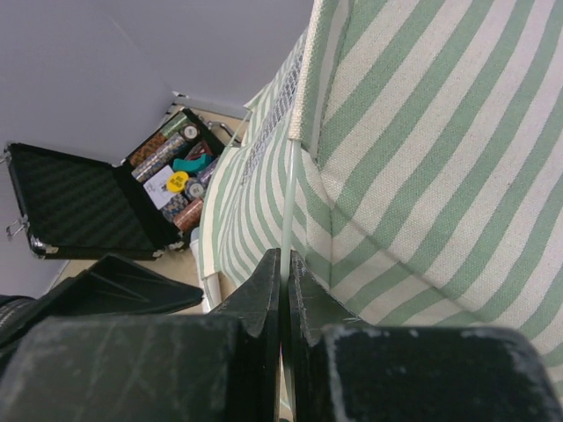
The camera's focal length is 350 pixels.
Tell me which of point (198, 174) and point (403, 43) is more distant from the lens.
Point (198, 174).

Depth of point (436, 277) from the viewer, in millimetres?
142 mm.

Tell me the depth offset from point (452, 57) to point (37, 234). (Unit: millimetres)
336 mm.

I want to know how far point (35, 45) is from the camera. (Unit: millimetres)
643 mm.

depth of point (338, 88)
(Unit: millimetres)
140 mm.

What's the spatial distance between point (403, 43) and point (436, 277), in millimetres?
99 mm.

